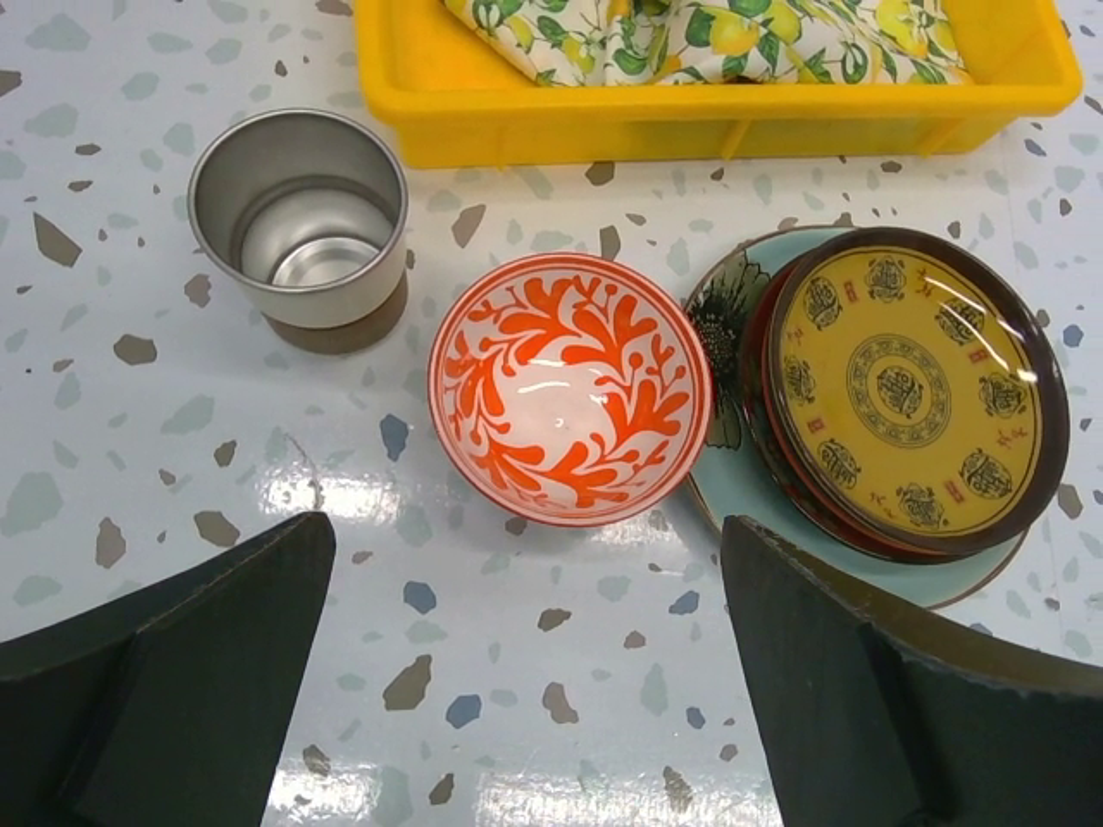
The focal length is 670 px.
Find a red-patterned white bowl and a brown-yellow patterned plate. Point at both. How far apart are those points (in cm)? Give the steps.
Red-patterned white bowl: pixel (573, 383), depth ≈ 31.3 cm
Brown-yellow patterned plate: pixel (917, 388), depth ≈ 30.9 cm
Gap in the image plane ≈ 16.0 cm
Depth gap = 31.3 - 30.9 = 0.4 cm
Total distance = √(gap in the image plane² + depth gap²) = √(16.0² + 0.4²) = 16.0 cm
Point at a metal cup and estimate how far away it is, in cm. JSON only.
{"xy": [297, 193], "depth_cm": 29.4}
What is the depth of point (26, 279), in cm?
30.4
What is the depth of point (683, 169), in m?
0.373
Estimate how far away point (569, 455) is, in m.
0.303
